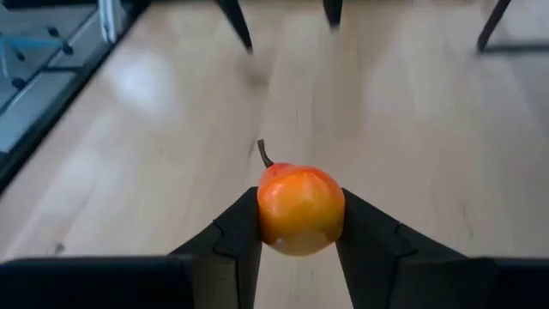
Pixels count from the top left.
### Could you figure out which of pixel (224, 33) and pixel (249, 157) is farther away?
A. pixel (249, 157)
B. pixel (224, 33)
B. pixel (224, 33)

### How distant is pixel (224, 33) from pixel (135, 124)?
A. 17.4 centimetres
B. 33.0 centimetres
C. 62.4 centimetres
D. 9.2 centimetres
A. 17.4 centimetres

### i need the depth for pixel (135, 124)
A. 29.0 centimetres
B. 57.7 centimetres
A. 29.0 centimetres

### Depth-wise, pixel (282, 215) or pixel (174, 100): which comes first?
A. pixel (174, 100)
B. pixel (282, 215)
B. pixel (282, 215)

